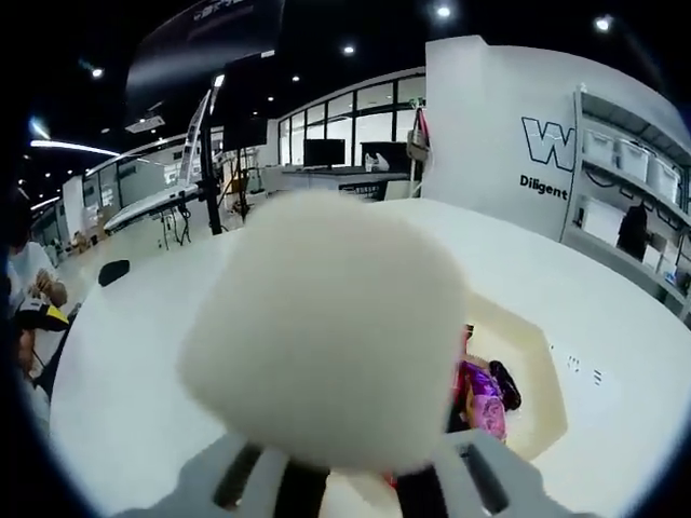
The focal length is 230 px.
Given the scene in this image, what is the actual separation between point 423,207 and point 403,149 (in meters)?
2.126

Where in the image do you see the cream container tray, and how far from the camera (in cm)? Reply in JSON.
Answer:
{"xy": [540, 371], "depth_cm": 13.2}

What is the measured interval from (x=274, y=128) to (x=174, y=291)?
590.1 cm

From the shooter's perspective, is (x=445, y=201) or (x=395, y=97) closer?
(x=445, y=201)

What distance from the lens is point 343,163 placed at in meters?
2.567

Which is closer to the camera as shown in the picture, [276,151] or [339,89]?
[339,89]

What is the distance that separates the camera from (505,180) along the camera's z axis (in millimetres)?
1813

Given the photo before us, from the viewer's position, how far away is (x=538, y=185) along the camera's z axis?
1.568 m

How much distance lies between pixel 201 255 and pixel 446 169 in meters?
2.354

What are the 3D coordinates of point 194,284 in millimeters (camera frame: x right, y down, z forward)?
(-251, 19, 284)

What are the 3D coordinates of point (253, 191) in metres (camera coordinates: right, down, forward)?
(-1.982, -1.520, 3.771)

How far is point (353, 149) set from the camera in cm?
372.1

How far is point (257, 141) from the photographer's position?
192.0 centimetres

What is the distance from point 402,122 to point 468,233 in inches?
126.11

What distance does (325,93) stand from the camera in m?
3.606

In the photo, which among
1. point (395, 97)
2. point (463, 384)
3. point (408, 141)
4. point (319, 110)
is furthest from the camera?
point (319, 110)

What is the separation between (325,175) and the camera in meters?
1.921

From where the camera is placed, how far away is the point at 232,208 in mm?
3553
